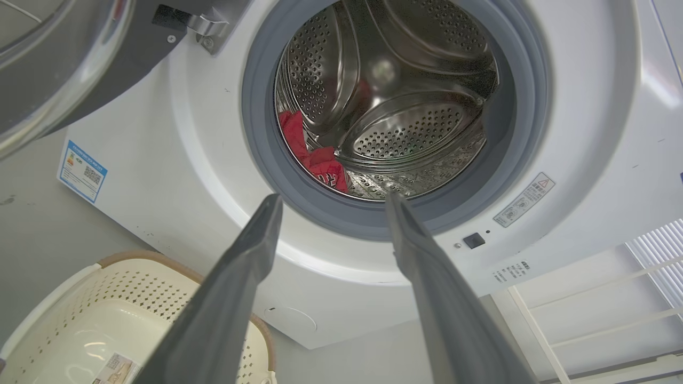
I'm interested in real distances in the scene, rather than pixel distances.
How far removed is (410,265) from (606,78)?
12.04 inches

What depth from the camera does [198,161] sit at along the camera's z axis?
0.361m

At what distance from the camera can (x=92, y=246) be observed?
0.439 m

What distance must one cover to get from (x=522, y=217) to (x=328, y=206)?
263 mm

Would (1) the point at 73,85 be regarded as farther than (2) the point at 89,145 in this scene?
No

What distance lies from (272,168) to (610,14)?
379mm

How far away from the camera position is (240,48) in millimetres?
285

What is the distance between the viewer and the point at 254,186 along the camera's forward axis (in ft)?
1.270

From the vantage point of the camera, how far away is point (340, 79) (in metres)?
0.649

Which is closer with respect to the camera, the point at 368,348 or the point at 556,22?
the point at 556,22

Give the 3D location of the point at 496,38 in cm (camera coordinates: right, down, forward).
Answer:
(14.6, -13.7, 23.9)

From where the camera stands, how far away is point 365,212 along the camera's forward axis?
42.5 centimetres

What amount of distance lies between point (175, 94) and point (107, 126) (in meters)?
0.126

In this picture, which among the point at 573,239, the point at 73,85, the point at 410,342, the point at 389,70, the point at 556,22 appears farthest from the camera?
the point at 410,342

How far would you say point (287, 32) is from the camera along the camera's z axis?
0.267 meters

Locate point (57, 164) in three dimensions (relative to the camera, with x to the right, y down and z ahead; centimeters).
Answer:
(-49.5, -3.8, 44.3)

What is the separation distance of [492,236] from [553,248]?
0.237ft

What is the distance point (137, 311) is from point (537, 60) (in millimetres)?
650

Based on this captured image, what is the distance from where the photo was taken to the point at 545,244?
331mm

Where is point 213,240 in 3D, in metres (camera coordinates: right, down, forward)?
(-0.209, 0.092, 0.436)

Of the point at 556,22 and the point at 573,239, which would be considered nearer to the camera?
the point at 556,22

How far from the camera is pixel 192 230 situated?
43.2 cm

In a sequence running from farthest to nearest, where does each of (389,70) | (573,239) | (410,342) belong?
(410,342) → (389,70) → (573,239)
